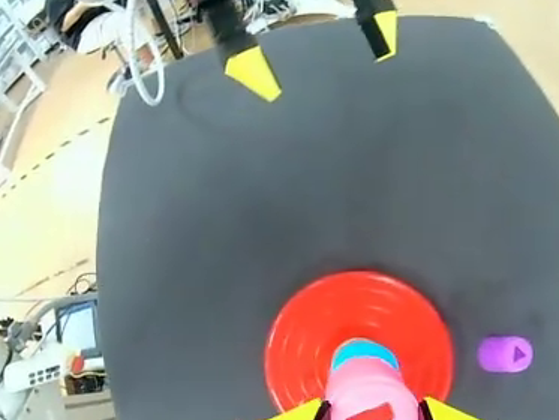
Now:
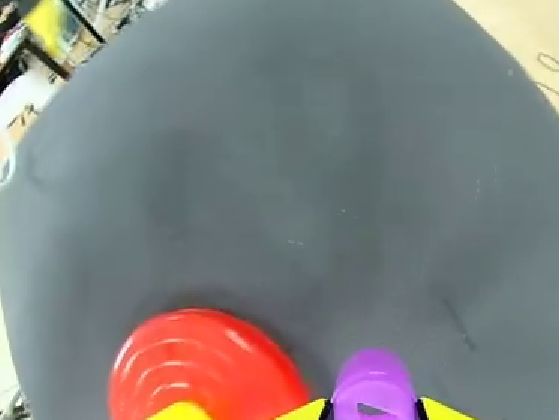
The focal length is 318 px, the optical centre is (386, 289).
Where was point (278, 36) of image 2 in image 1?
[454, 103]
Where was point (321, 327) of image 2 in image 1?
[466, 313]
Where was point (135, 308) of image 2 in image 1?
[313, 260]
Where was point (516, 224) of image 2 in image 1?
out of view
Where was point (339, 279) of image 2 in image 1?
[482, 286]
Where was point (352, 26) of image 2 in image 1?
[504, 118]
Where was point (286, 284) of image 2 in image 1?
[450, 279]
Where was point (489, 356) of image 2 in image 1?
[552, 356]
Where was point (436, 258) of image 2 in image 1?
[536, 289]
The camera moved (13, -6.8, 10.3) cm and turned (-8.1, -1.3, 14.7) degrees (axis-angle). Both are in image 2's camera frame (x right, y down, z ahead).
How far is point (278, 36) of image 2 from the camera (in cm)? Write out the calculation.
Same point in image 1: (454, 103)
Lens distortion: too large to triangulate
Estimated depth: about 21.9 cm
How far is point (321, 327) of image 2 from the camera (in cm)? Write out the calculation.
Same point in image 1: (466, 313)
Lens distortion: small
Corrected for the turn = (466, 313) rotated by (8.1, 1.3, -14.7) degrees = (472, 246)
Disparity in x = 472 - 321 = 151 px
Pixels from centre = 472 - 386 = 86 px
Depth = (focal length * move right - pixels from centre * move ahead) / disparity = (318 * 13 - 86 * 10.3) / 151 = (4134 - 885.8) / 151 = 3248.2 / 151 = 21.5 cm
